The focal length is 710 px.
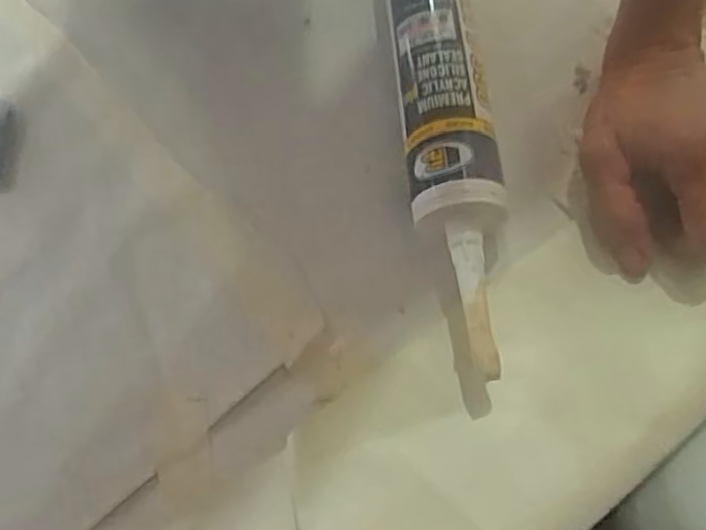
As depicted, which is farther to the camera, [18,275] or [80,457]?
[18,275]

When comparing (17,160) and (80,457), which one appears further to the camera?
(17,160)

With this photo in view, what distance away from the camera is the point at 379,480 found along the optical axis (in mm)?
331

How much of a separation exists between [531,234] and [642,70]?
0.101 meters

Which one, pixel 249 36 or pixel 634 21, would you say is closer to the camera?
pixel 634 21

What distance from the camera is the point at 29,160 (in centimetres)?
41.6

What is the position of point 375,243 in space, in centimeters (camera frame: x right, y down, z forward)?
(1.3, -1.2, 38.2)

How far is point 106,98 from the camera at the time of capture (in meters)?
0.427

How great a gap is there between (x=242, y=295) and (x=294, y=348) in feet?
0.133

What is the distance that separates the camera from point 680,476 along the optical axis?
0.325 meters

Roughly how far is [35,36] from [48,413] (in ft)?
0.767

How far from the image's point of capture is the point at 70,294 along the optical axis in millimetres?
385

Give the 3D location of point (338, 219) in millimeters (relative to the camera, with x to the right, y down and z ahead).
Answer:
(-7, -26, 389)

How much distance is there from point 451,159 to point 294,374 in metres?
0.130

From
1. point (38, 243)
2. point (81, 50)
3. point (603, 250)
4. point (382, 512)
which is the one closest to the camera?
point (382, 512)

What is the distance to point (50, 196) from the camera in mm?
408

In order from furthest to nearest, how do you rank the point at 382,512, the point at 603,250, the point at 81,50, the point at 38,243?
the point at 81,50 > the point at 38,243 > the point at 603,250 > the point at 382,512

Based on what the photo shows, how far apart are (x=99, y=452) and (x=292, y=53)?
24.3cm

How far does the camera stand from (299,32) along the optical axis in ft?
1.429

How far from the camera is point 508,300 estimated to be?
0.362 meters

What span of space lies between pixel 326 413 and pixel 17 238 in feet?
0.644

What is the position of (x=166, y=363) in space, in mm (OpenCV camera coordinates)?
(-92, 48, 367)

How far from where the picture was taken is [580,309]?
14.06 inches
